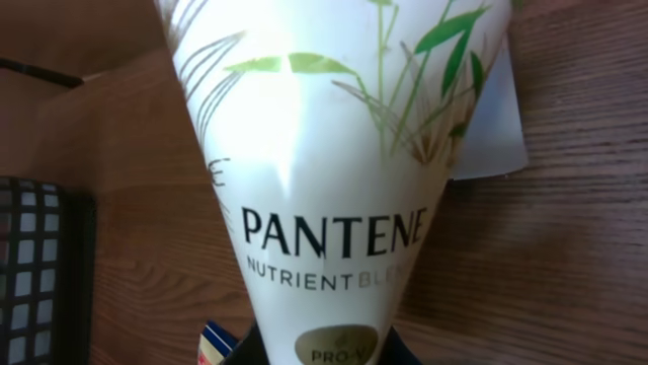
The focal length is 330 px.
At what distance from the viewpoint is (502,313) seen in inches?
6.45

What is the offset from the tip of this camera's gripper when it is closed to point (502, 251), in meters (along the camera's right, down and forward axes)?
(0.093, 0.001, 0.072)

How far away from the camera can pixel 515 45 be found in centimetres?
17.2

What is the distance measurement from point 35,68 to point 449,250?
61.9 centimetres

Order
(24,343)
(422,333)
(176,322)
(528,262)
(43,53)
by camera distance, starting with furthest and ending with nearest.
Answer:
(43,53) → (24,343) → (176,322) → (422,333) → (528,262)

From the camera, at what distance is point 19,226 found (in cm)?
40.5

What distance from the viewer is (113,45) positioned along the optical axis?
0.41 m

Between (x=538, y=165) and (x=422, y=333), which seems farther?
(x=422, y=333)

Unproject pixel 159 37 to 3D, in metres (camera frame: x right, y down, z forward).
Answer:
(-0.191, -0.170, 0.386)

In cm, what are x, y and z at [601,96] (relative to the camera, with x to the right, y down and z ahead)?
(12.9, -3.9, 14.9)

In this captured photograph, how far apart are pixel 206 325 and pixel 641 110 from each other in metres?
0.33

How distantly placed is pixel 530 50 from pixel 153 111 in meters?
0.38

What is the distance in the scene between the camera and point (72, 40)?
0.40 m

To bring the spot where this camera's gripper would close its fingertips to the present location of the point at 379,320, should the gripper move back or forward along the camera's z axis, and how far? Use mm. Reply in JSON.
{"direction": "back", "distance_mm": 36}

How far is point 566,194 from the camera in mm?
154

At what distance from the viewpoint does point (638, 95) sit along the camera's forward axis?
0.14 metres

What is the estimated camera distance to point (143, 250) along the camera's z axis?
370 millimetres

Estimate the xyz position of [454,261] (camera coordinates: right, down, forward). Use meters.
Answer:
(0.073, 0.044, 0.179)

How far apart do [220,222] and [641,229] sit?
10.88 inches

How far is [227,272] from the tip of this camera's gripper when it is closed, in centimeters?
21.0

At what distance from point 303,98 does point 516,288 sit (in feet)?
0.53

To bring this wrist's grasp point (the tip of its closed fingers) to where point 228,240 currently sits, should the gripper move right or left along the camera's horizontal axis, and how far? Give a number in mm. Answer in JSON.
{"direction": "left", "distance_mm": 81}

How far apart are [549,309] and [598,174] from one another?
2.60 inches

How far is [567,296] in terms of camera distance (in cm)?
15.0

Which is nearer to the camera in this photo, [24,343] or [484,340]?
[484,340]

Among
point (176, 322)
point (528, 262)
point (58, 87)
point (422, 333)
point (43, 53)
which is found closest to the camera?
point (528, 262)

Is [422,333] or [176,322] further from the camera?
[176,322]
